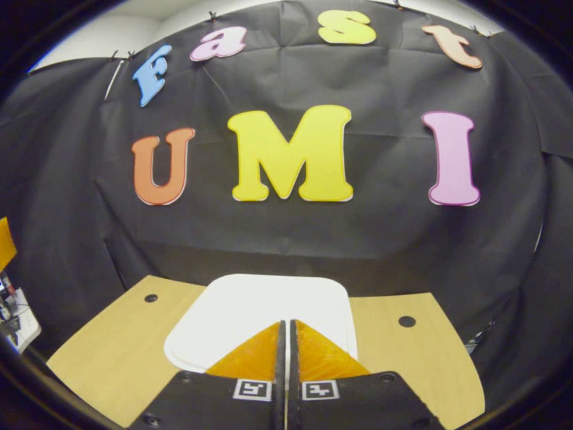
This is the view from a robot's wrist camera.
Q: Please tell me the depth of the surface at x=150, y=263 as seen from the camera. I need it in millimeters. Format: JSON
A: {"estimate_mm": 758}
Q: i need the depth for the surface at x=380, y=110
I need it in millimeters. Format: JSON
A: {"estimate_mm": 492}
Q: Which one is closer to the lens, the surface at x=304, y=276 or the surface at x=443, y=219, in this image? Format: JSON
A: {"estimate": "surface at x=443, y=219"}
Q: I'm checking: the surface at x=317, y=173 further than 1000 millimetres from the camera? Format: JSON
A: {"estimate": false}
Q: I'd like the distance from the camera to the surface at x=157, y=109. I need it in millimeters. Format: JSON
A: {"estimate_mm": 625}
